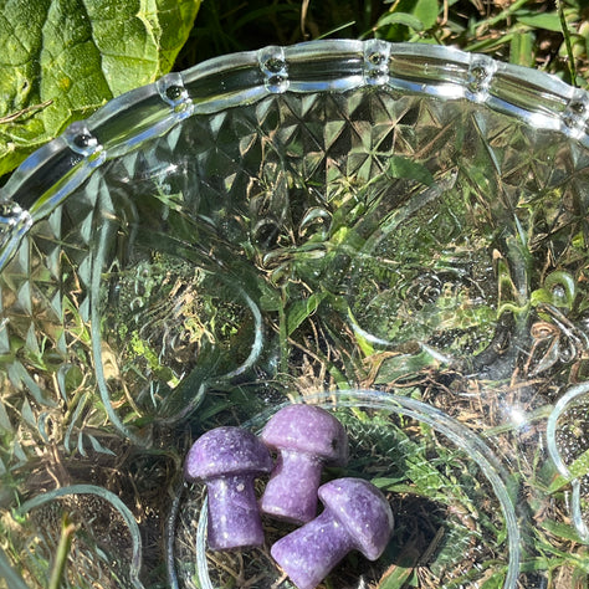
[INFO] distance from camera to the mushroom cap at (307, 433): 24.7 cm
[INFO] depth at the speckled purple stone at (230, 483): 25.0 cm
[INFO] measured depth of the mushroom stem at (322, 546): 24.6 cm
